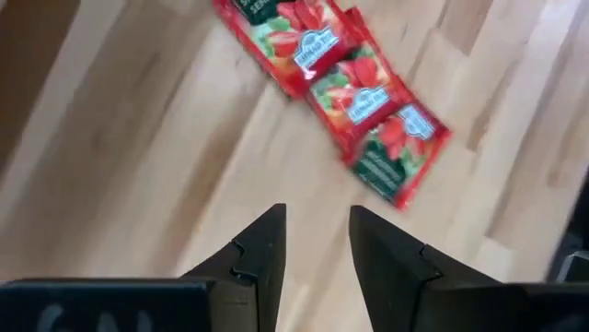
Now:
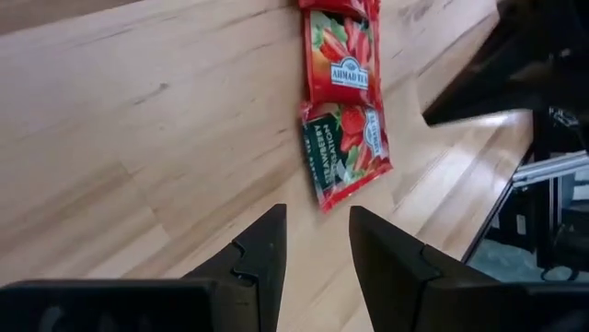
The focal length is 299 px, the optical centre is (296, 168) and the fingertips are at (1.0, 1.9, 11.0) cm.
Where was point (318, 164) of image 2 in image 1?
[380, 184]
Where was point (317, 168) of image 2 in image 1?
[381, 186]
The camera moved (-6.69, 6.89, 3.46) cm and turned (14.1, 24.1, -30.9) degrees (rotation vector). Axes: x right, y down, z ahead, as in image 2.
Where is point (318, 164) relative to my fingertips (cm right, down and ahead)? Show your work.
Same point in image 1: (380, 184)
Lens distortion: small
With the camera's turn undone = (380, 184) rotated by (-14.1, -24.1, 30.9) degrees = (217, 266)
Shift in y = 266 − 164 = 102 px
Pixels from centre = 266 − 168 = 98 px
Depth = (focal length × move down − pixels from centre × move ahead) ÷ shift = (299 × 6.89 − 98 × 3.46) ÷ 102 = (2060.11 − 339.08) ÷ 102 = 1721.03 ÷ 102 = 16.9 cm
Right of the camera = (x − centre x) × depth ÷ focal length = (318 − 296) × 16.9 ÷ 299 = 1.2 cm
Down from the camera = (y − centre y) × depth ÷ focal length = (164 − 168) × 16.9 ÷ 299 = -0.2 cm
Offset = (right, down, depth) − fingertips = (1.2, -0.2, 16.9) − (1.0, 1.9, 11.0) = (0.2, -2.1, 5.9) cm
Would the fingertips close on that exact spot? no
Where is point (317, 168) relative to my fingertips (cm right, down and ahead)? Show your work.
Same point in image 1: (381, 186)
Lens distortion: small
With the camera's turn undone = (381, 186) rotated by (-14.1, -24.1, 30.9) degrees = (217, 268)
Shift in x = 217 − 317 = -100 px
Pixels from centre = 217 − 296 = -79 px
Depth = (focal length × move right − pixels from centre × move ahead) ÷ shift = (299 × (-6.69) − (-79) × 3.46) ÷ (-100) = (-2000.31 − (-273.34)) ÷ (-100) = -1726.97 ÷ (-100) = 17.3 cm
Right of the camera = (x − centre x) × depth ÷ focal length = (317 − 296) × 17.3 ÷ 299 = 1.2 cm
Down from the camera = (y − centre y) × depth ÷ focal length = (168 − 168) × 17.3 ÷ 299 = 0.0 cm
Offset = (right, down, depth) − fingertips = (1.2, 0.0, 17.3) − (1.0, 1.9, 11.0) = (0.2, -1.9, 6.3) cm
Would the fingertips close on that exact spot? no
